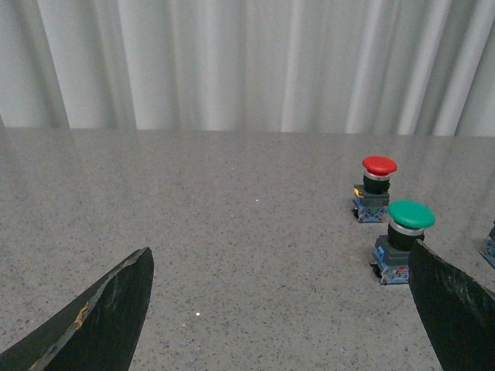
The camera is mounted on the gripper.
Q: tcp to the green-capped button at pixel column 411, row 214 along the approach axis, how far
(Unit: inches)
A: Around 5.6 inches
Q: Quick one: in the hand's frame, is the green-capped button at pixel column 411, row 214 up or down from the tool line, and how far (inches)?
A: Down: 3.2 inches
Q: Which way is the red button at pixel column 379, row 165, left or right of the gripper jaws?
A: Right
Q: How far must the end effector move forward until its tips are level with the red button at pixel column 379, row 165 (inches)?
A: Around 9.4 inches
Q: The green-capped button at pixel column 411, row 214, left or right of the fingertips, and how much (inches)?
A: Right: 5.3 inches
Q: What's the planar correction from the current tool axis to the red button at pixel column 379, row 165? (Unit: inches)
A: Right: 5.6 inches and down: 3.2 inches
